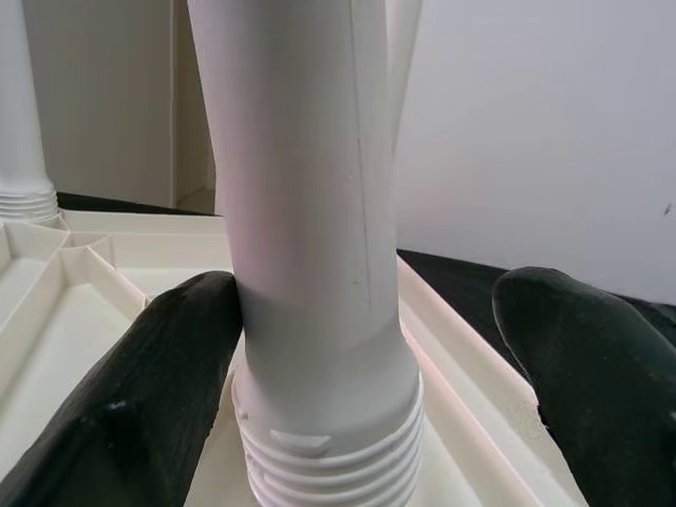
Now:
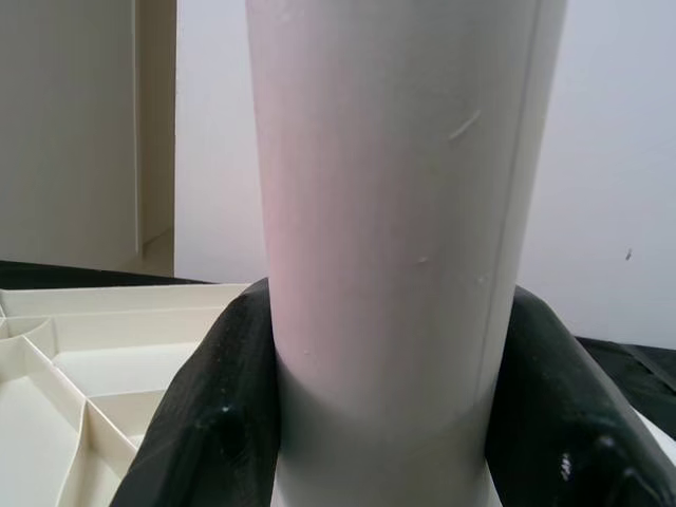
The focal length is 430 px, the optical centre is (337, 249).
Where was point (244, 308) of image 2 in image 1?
on the gripper
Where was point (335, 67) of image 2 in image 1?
out of view
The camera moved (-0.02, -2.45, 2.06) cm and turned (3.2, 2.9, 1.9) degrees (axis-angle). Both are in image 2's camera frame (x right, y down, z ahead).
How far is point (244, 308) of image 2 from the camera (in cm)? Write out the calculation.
Match in image 1: it moves with the camera, so can't triangulate
Estimated depth ≈ 7.3 cm
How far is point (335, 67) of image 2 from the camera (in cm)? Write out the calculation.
Match in image 1: out of view, so can't triangulate
Estimated depth ≈ 5.1 cm
